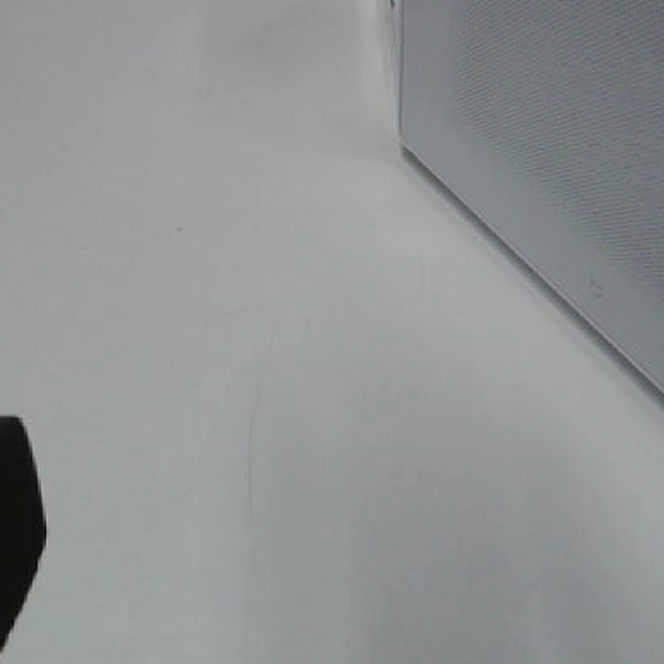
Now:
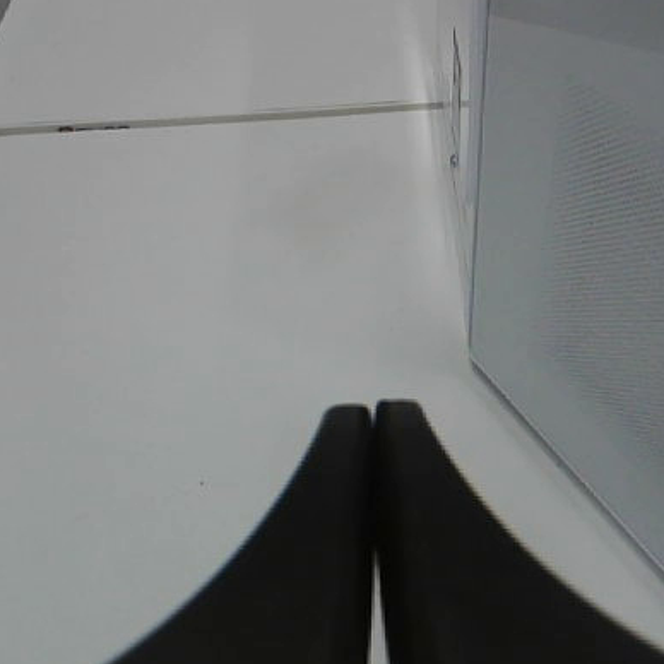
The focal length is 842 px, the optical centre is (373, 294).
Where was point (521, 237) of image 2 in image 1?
[435, 9]
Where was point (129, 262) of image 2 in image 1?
[110, 79]
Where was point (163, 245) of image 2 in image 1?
[140, 67]
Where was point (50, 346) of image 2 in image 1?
[43, 138]
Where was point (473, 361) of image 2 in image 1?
[402, 145]
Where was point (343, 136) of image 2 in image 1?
out of view
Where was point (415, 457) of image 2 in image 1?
on the gripper
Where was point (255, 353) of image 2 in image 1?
[220, 145]
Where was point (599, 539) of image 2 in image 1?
[494, 266]
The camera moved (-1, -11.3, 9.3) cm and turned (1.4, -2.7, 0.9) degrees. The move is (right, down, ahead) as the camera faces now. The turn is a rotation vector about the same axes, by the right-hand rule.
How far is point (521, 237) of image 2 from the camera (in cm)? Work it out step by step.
In image 1: (435, 9)
Lens distortion: small
Without the rotation = (435, 9) rotated by (-1.4, 2.7, -0.9) degrees = (470, 29)
Shift in y = 29 - 237 = -208 px
Pixels from centre = 29 - 294 = -265 px
Depth = (focal length · move down - pixels from centre · move ahead) / shift = (842 · (-11.3) - (-265) · 9.3) / (-208) = (-9514.6 - (-2464.5)) / (-208) = -7050.1 / (-208) = 33.9 cm
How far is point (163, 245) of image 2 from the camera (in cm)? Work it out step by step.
In image 1: (140, 67)
Lens distortion: small
Without the rotation = (140, 67) rotated by (-1.4, 2.7, -0.9) degrees = (180, 95)
Shift in y = 95 - 245 = -150 px
Pixels from centre = 95 - 294 = -199 px
Depth = (focal length · move down - pixels from centre · move ahead) / shift = (842 · (-11.3) - (-199) · 9.3) / (-150) = (-9514.6 - (-1850.7)) / (-150) = -7663.9 / (-150) = 51.1 cm
